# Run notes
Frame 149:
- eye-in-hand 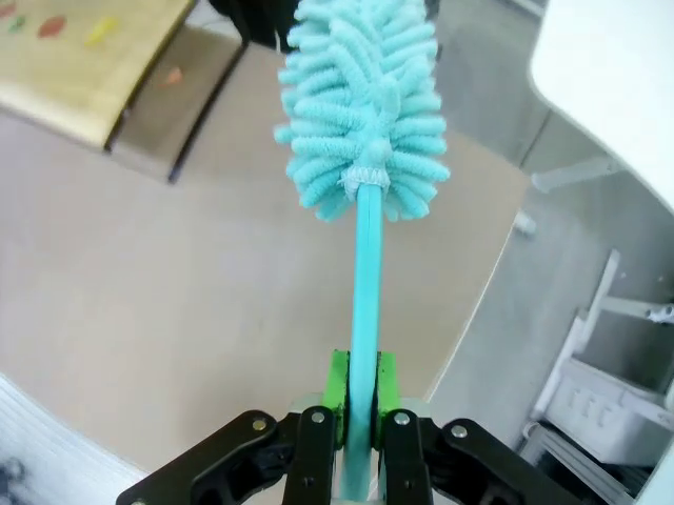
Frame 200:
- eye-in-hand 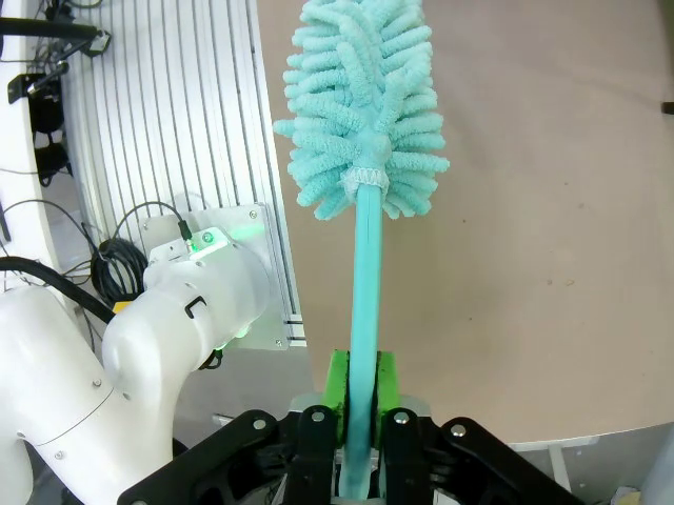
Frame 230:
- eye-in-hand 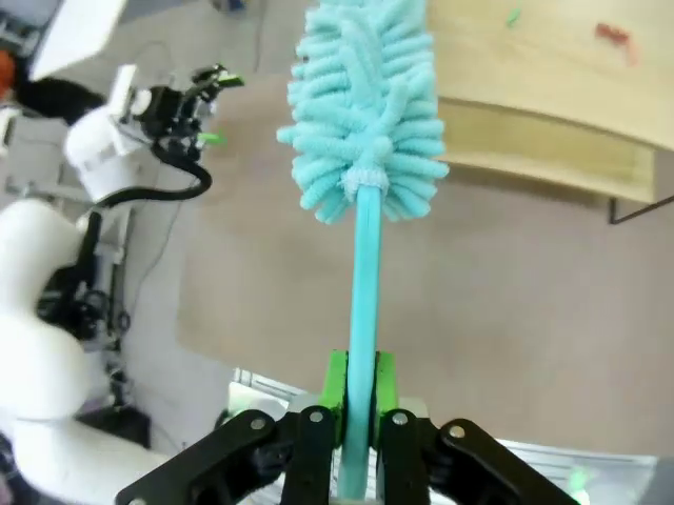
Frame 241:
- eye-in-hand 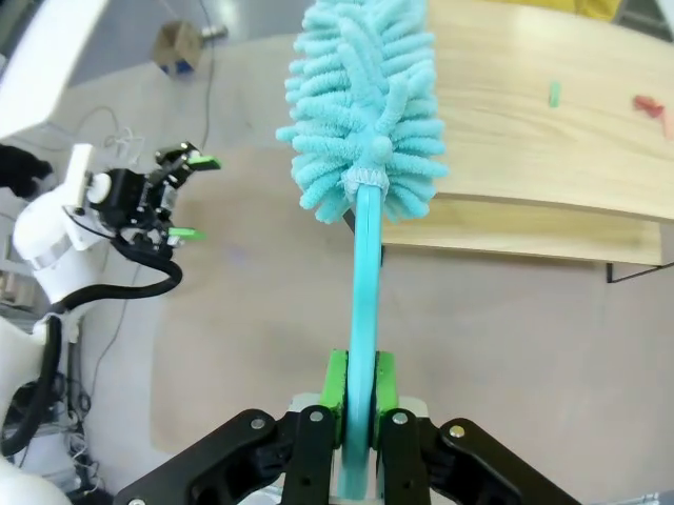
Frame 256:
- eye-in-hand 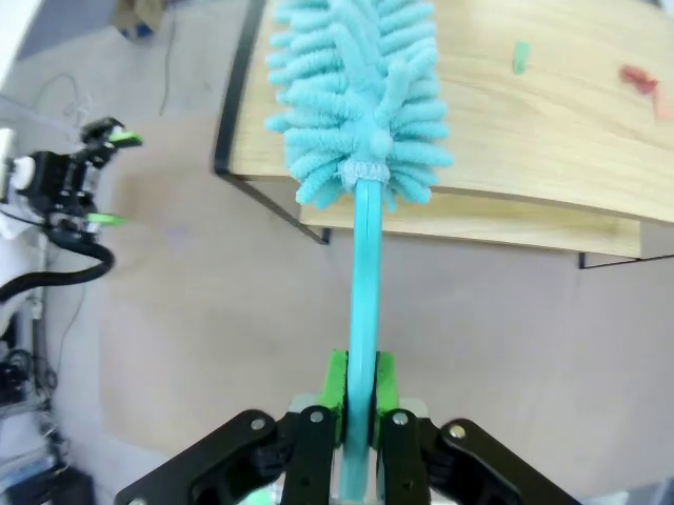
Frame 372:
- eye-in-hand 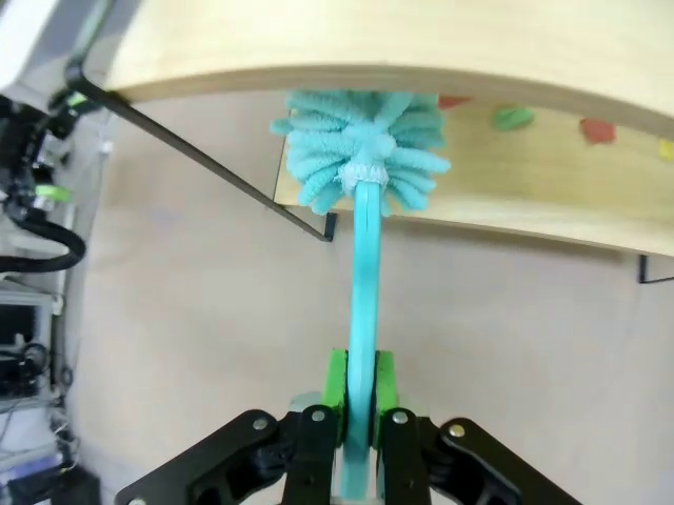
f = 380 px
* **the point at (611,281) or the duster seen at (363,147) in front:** duster seen at (363,147)
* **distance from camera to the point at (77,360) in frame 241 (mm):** 1614
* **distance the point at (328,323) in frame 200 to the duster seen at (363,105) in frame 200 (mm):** 309
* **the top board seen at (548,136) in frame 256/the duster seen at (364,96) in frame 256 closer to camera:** duster
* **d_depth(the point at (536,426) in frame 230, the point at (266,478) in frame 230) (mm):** 453
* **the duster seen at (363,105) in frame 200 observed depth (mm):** 144
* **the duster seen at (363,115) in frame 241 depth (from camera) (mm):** 148
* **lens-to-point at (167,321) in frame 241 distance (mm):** 723
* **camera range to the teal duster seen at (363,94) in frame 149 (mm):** 136
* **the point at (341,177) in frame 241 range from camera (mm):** 154
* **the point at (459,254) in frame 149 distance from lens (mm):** 415
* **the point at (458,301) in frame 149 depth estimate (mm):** 417
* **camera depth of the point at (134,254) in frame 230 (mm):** 2262
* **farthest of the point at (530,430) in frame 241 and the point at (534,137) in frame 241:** point at (530,430) in frame 241
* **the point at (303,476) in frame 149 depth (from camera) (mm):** 85
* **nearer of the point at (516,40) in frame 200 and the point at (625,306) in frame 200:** point at (516,40) in frame 200
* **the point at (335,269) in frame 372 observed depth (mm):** 448
